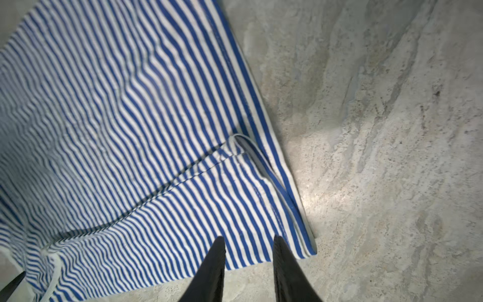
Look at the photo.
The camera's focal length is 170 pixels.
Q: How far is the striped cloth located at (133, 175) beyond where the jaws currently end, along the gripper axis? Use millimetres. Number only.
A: 98
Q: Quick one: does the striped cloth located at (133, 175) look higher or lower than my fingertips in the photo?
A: higher
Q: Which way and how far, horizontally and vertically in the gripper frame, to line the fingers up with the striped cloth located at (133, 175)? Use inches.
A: left: 5.0 / down: 0.9
